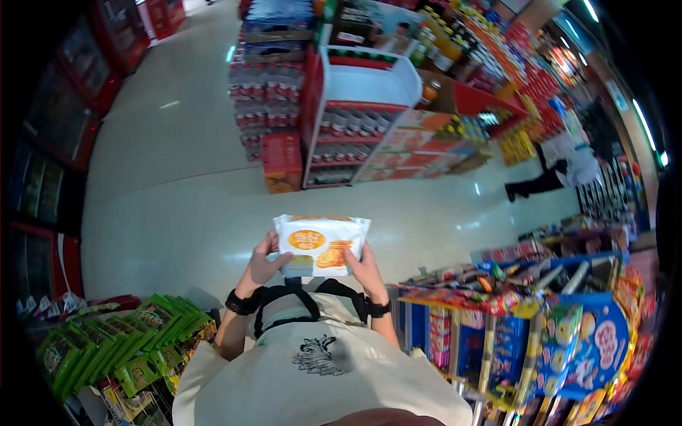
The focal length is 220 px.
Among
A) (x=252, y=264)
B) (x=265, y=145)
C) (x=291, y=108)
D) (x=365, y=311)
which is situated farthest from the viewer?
(x=265, y=145)

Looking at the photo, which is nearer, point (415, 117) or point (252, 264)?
point (252, 264)

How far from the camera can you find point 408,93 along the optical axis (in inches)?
28.11

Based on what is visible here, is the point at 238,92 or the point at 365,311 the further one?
the point at 238,92

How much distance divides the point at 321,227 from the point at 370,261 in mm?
132

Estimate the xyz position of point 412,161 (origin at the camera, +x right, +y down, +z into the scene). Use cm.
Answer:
(49.5, -42.7, 141.6)

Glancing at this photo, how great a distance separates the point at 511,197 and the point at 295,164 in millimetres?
2926

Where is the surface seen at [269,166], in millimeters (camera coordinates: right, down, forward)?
(-409, -324, 1174)

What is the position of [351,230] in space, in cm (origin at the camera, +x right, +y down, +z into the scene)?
(2.3, 1.5, 46.3)

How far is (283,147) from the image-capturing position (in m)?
1.177

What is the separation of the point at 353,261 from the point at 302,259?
112mm

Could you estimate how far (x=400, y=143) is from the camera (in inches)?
43.22

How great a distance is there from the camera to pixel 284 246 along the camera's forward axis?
449 mm

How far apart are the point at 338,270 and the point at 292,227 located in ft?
0.503

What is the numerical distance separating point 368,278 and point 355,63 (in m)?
0.824

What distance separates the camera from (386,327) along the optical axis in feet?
1.504

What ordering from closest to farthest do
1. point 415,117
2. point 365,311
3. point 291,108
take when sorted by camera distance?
1. point 365,311
2. point 415,117
3. point 291,108

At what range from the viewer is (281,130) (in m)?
1.182

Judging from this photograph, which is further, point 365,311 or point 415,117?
point 415,117

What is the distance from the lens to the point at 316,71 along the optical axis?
709mm

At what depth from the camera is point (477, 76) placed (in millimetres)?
810

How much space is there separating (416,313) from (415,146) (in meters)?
1.003

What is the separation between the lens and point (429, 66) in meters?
0.824
